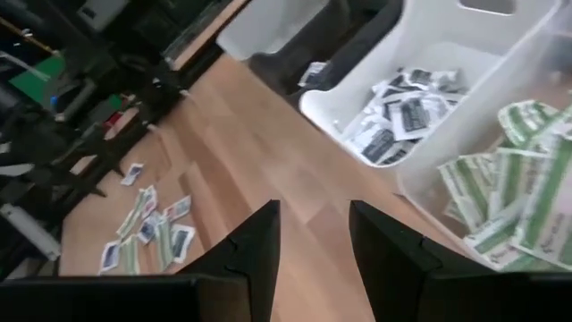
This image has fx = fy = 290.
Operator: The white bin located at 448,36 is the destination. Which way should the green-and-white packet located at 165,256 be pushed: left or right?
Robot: right
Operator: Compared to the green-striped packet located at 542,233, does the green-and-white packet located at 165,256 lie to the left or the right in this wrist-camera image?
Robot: left
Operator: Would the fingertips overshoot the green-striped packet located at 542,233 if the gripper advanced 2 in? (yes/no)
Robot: no
